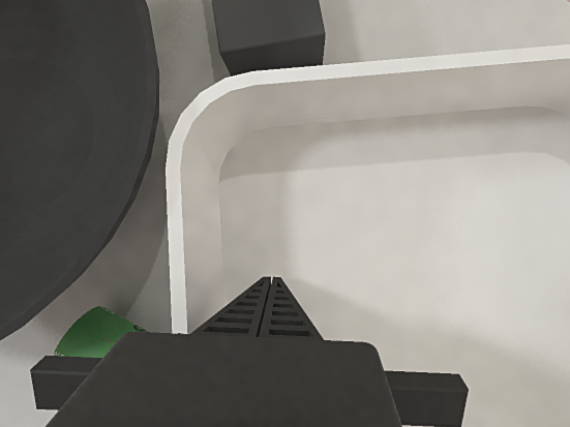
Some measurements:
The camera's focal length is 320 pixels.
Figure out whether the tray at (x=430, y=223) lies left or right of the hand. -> right
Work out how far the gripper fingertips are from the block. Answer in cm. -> 11.7 centimetres
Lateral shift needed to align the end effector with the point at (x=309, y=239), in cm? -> 1.6 centimetres to the right
